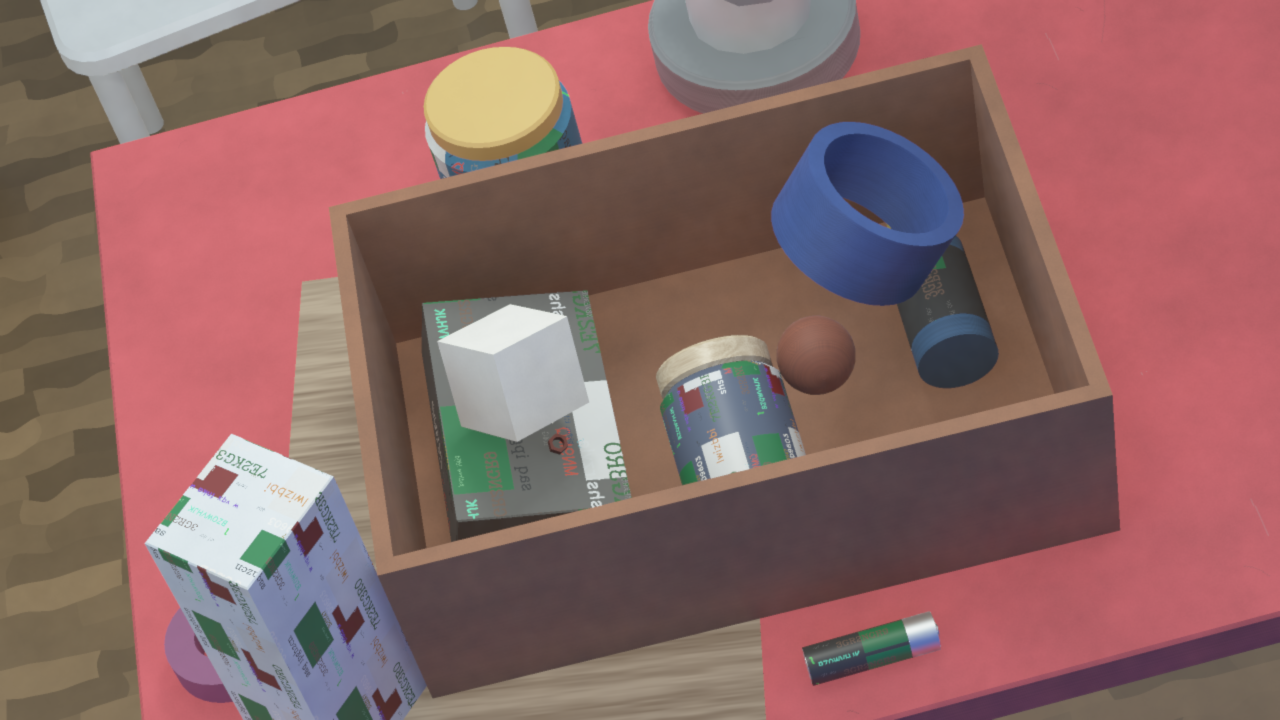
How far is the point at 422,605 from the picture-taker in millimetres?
1361

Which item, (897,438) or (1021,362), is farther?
(1021,362)

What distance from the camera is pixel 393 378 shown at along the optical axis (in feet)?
5.01

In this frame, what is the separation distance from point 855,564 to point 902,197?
22.2cm

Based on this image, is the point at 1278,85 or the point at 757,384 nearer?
the point at 757,384

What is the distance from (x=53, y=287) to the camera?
9.325 ft

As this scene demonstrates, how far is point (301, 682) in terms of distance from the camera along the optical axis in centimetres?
131.9

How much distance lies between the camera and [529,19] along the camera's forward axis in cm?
253.1

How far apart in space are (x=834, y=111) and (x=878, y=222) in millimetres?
102

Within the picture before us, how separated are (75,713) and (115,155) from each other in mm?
911

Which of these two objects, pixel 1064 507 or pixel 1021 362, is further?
pixel 1021 362

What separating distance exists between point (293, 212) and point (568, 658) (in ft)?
1.31

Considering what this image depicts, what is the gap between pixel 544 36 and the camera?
5.683 feet

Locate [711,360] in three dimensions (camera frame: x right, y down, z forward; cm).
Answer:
(3.8, 0.0, 140.7)

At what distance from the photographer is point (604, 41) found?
1719 mm

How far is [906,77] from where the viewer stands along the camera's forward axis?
1.49m

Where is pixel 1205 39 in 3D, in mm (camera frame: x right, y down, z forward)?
(348, -197, 1629)
